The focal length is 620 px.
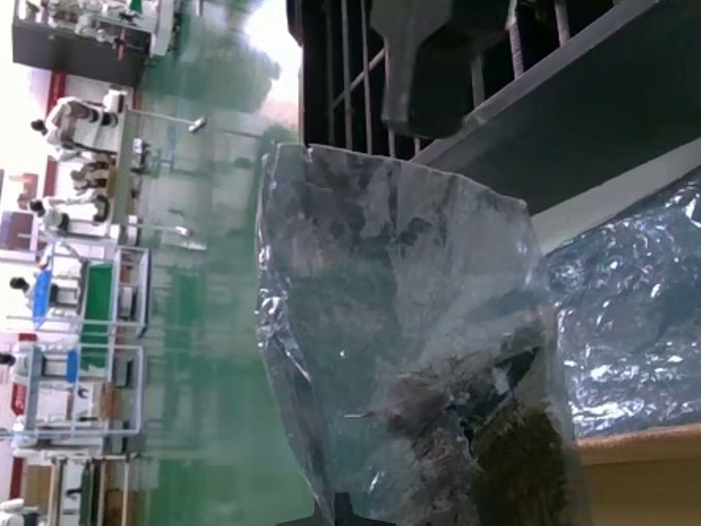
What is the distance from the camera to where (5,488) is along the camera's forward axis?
251.21 inches

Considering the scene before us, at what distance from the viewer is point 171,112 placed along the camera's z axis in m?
6.358

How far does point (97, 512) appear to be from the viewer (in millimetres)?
5722

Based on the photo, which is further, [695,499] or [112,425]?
[112,425]

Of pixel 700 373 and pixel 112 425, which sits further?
pixel 112 425

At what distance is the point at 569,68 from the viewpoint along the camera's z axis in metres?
0.341

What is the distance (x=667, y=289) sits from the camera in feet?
1.413

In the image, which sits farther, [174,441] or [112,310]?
[112,310]

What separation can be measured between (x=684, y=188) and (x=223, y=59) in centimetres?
480.1

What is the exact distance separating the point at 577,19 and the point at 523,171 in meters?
0.112

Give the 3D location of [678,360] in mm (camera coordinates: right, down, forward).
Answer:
(214, 64, 416)

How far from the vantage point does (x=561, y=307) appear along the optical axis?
1.649ft

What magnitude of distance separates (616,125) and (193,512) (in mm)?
4440

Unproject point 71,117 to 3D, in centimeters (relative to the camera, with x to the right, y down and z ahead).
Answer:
(-212.5, -110.9, 461.7)

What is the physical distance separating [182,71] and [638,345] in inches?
246.08

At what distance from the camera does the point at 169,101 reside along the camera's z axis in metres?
6.470

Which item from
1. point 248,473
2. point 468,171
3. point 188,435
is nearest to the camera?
point 468,171

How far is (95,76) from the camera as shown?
24.391 feet

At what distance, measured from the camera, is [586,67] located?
1.121ft

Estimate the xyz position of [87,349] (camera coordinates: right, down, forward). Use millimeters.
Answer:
(-2680, 884, 6113)

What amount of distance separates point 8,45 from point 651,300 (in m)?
8.605

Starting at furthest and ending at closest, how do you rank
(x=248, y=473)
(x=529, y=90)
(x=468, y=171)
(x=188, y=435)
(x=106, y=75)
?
(x=106, y=75), (x=188, y=435), (x=248, y=473), (x=468, y=171), (x=529, y=90)

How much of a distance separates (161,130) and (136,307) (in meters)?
1.932
